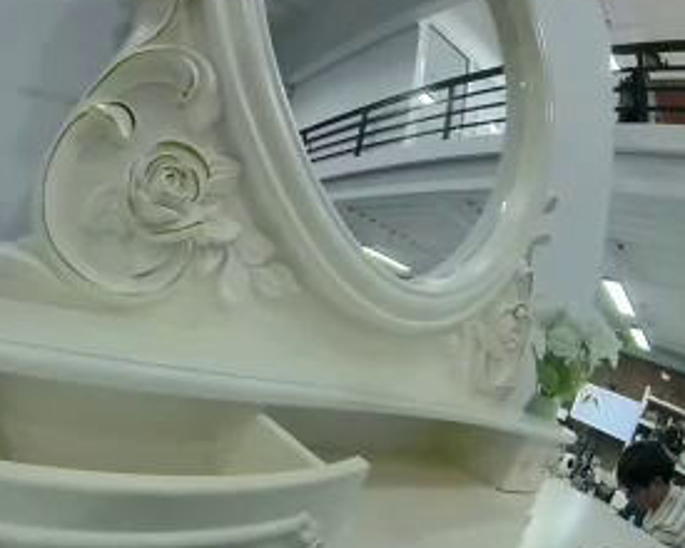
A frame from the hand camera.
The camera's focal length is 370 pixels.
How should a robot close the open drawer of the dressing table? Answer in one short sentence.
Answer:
Push its front gently and evenly until it slides shut.
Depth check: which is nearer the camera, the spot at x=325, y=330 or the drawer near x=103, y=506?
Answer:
The nearer one is the drawer near x=103, y=506.
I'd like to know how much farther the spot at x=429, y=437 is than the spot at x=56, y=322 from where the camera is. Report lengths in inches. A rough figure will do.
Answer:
The gap is 13 inches.
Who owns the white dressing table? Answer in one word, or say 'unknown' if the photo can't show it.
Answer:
Unknown
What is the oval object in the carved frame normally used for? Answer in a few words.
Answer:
Looking at your reflection
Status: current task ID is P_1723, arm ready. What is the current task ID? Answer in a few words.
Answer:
P_1723
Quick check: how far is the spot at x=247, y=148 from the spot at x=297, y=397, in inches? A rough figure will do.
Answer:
It's about 8 inches.
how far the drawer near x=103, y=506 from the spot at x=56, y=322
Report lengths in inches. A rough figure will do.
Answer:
5 inches or so.
